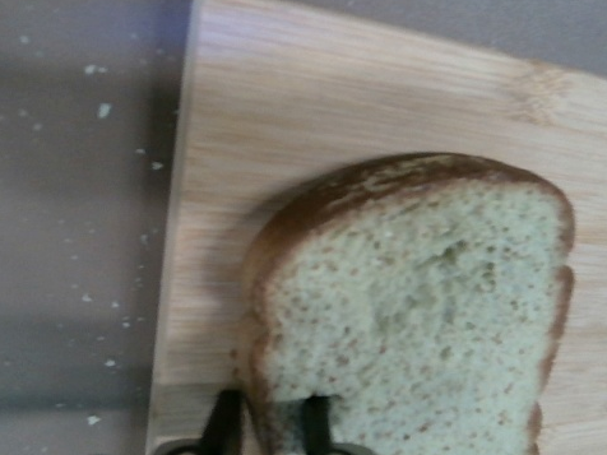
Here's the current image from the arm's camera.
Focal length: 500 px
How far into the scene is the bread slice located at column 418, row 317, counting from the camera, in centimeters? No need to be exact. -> approximately 14cm
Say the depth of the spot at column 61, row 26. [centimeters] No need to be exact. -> approximately 12cm
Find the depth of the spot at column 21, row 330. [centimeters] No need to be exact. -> approximately 14cm
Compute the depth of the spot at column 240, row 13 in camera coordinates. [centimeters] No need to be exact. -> approximately 11cm
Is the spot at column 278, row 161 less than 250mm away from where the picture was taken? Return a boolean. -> true
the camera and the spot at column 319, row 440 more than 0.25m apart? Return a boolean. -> false
